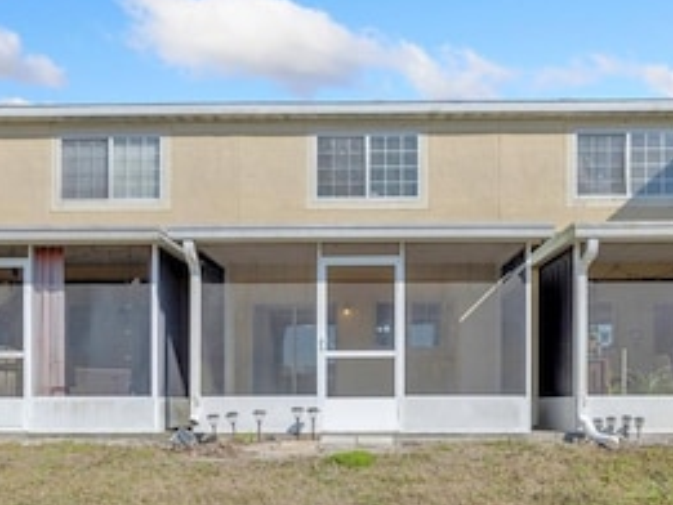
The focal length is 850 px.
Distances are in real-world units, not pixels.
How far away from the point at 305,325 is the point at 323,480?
3.50 metres

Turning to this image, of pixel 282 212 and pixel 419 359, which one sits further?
pixel 282 212

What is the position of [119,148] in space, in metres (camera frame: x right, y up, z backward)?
(-3.81, 1.82, -15.30)

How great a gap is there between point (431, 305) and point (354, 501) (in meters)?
4.41

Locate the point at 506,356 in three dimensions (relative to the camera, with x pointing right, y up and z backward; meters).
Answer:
(2.26, -1.39, -11.17)

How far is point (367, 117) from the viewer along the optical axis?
49.3 ft

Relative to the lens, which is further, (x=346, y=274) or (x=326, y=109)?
(x=326, y=109)

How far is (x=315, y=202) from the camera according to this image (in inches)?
588

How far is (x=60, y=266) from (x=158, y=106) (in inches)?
171

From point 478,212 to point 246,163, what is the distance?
413cm

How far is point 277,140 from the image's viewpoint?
15.1m

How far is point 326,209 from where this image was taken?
1489 cm

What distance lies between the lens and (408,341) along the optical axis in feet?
37.1

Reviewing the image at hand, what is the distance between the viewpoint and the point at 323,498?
7.43 meters

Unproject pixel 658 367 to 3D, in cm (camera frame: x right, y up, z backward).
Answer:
(416, -148, -1083)

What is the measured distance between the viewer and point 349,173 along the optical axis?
15084 mm

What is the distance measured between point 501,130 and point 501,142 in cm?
23

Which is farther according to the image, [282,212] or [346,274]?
[282,212]

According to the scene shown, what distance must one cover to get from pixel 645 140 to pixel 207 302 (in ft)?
27.0

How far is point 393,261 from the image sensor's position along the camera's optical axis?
11.5 metres

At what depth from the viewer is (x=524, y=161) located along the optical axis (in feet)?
48.7
